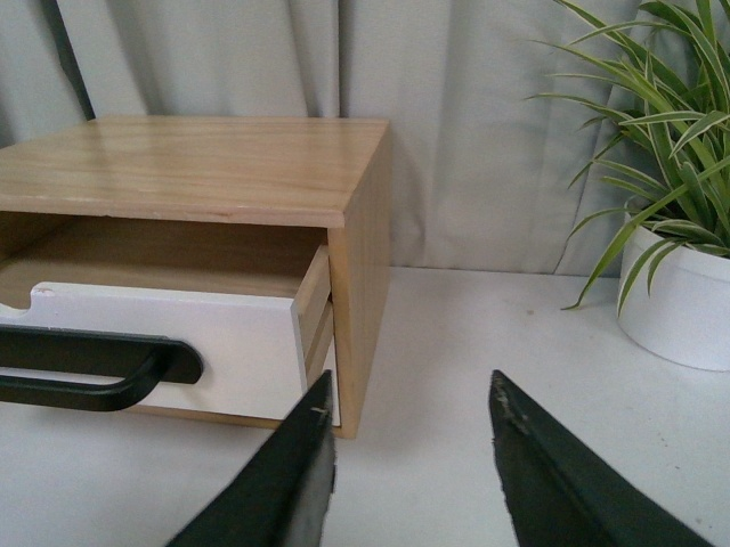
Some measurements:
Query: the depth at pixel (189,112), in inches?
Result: 21.2 inches.
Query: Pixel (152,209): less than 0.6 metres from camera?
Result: Yes.
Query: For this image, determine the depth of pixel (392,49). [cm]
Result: 46.4 centimetres.
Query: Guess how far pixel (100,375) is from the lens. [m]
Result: 0.242 metres.
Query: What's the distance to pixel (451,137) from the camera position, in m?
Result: 0.506 metres.
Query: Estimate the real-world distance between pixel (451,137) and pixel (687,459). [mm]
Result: 375 millimetres.
